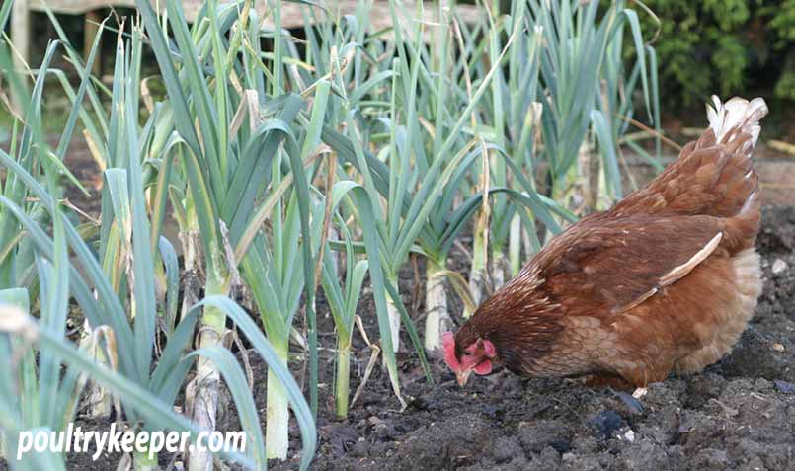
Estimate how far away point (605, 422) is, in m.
2.361
